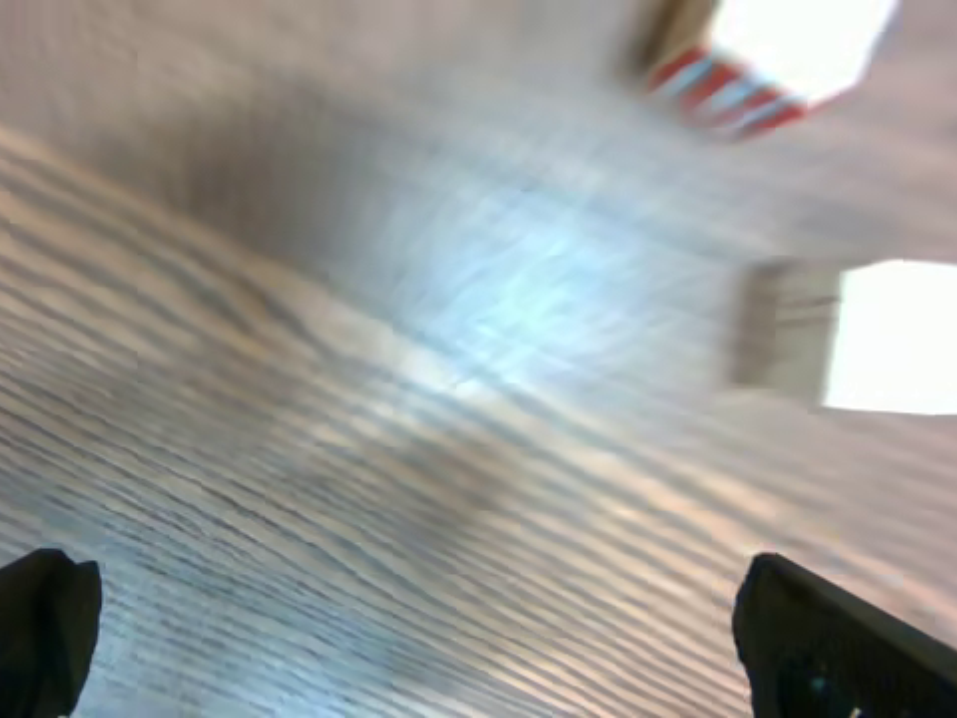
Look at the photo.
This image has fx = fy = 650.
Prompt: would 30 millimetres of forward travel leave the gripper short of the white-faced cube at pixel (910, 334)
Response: yes

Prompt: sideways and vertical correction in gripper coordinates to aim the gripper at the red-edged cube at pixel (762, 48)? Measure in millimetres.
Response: 74 millimetres right, 72 millimetres up

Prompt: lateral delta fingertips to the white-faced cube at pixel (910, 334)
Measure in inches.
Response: 4.4 inches right

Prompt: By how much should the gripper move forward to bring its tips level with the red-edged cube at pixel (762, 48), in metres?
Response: 0.073 metres

